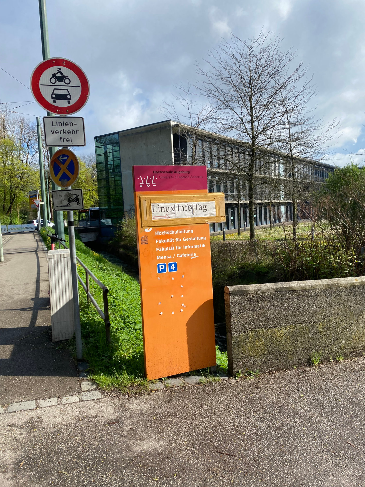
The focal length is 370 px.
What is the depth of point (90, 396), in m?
3.83
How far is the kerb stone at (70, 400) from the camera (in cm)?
375.6
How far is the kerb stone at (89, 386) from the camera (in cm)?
402.7
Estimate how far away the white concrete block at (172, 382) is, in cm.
410.9
